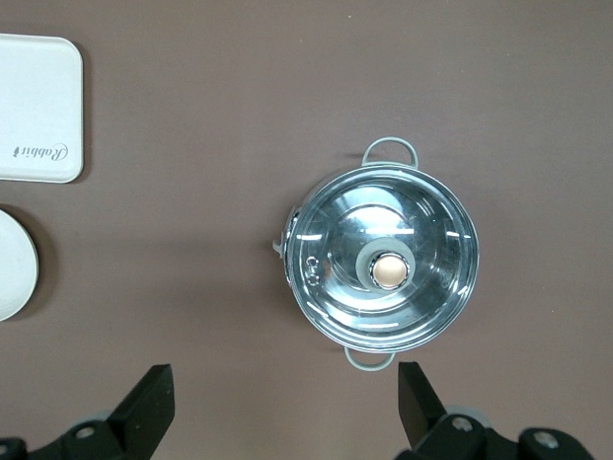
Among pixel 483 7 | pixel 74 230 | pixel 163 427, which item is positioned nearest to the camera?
pixel 163 427

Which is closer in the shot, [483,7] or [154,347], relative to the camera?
[483,7]

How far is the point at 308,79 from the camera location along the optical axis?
1.923 feet

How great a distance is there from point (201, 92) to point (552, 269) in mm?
625

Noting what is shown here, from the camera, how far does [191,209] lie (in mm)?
615

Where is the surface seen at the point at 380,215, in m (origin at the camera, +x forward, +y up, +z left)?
(0.591, 0.022, -0.115)

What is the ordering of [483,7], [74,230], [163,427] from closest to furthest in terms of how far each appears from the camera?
[163,427] < [483,7] < [74,230]

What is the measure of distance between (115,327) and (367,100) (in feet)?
1.817

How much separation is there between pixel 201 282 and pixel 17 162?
34.9 cm

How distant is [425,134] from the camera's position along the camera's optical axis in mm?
590

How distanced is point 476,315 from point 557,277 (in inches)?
5.62

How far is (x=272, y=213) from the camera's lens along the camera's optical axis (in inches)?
24.09

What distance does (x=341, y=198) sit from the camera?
56.7 cm

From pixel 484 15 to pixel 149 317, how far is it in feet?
2.334

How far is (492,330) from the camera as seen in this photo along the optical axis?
24.47 inches

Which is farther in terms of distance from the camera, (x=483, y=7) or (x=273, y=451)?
(x=273, y=451)

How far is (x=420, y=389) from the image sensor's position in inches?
4.88

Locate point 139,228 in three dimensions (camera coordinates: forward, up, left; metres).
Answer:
(0.621, 0.002, 0.271)

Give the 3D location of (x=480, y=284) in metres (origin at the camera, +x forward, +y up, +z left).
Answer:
(0.614, -0.089, -0.282)

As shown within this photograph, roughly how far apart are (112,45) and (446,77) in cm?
51.8

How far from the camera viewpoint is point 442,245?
21.06 inches

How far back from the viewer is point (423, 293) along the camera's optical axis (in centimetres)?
53.8
